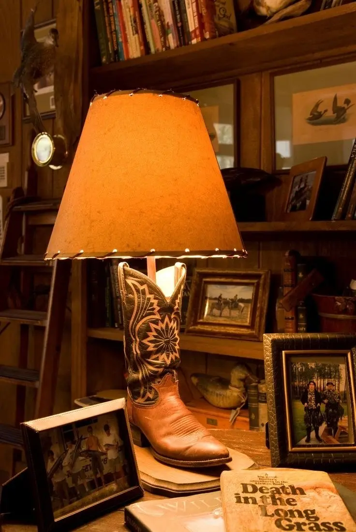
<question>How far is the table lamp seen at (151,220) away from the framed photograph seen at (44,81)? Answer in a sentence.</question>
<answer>A string stretched from the table lamp seen at (151,220) to the framed photograph seen at (44,81) would measure 1153mm.</answer>
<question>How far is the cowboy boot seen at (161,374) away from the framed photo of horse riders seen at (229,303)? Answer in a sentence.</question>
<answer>A string stretched from the cowboy boot seen at (161,374) to the framed photo of horse riders seen at (229,303) would measure 592mm.</answer>
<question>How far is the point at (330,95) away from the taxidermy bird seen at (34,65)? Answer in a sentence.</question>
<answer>A string stretched from the point at (330,95) to the taxidermy bird seen at (34,65) would measure 822mm.</answer>
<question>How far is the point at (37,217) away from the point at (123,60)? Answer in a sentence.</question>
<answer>A string stretched from the point at (37,217) to the point at (123,60) would measure 522mm.</answer>
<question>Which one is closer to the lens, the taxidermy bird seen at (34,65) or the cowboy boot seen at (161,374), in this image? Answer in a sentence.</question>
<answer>Looking at the taxidermy bird seen at (34,65) and the cowboy boot seen at (161,374), the camera sits closer to the cowboy boot.</answer>
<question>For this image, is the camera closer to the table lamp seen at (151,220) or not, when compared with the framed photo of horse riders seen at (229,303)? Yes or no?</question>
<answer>yes</answer>
